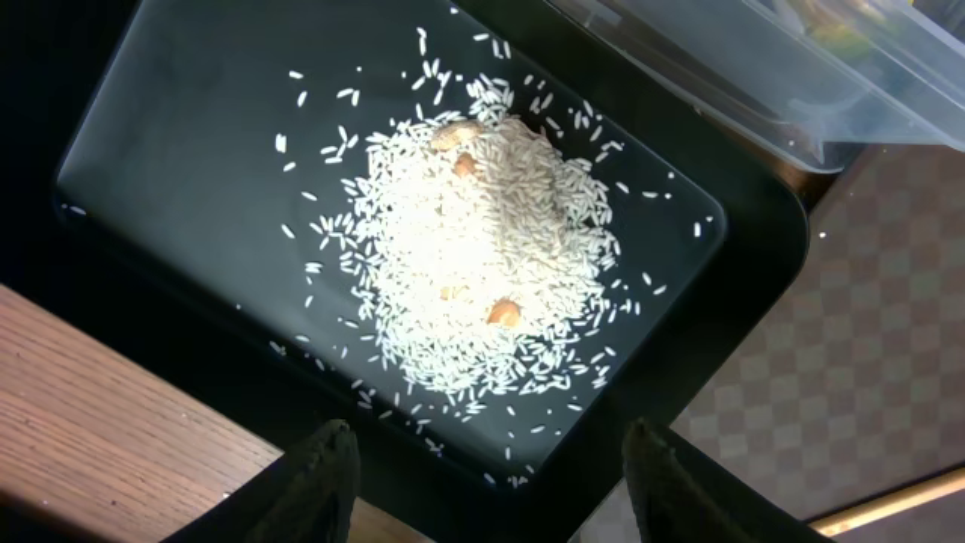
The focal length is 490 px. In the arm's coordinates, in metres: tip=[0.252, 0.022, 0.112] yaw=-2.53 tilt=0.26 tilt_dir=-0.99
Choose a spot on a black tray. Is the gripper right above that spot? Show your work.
Black tray: pixel (416, 484)
Spot straight below the gripper: (481, 299)
Offset right in the picture ~ -0.028 m
Offset up in the picture ~ -0.083 m
Picture right, in the arm's axes = (cos(yaw), sin(yaw)) = (cos(-2.53), sin(-2.53)) = (-0.819, -0.574)
Picture up, in the arm's axes = (-sin(yaw), cos(yaw)) = (0.574, -0.819)
Move = offset right * picture right + offset up * picture up = -0.028 * (-0.819, -0.574) + (-0.083) * (0.574, -0.819) = (-0.025, 0.084) m
New position = tip + move = (0.252, 0.022) + (-0.025, 0.084) = (0.227, 0.106) m
Distance to move = sqrt((-0.025)**2 + 0.084**2) = 0.088 m
Lined up (within 0.02 m)? 0.088 >= 0.02, so no
